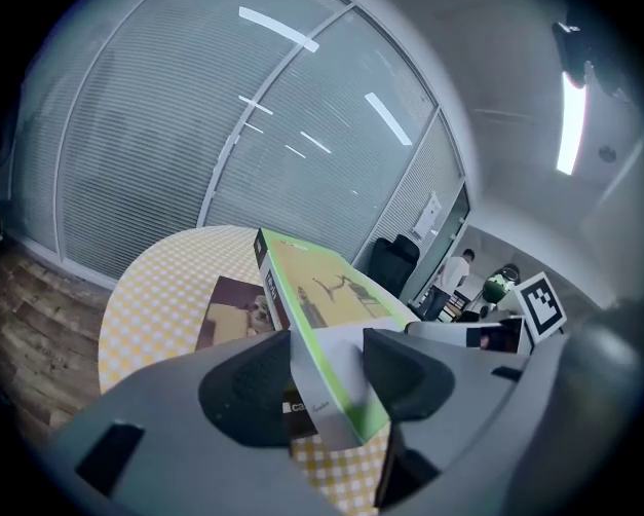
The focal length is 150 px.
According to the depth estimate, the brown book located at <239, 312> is 20.4 centimeters from the camera.
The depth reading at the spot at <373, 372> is 8.2 centimeters.
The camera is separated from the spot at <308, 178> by 80.9 centimeters.
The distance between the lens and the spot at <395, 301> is 73.8 centimeters.
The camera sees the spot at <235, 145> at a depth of 58.0 centimeters.
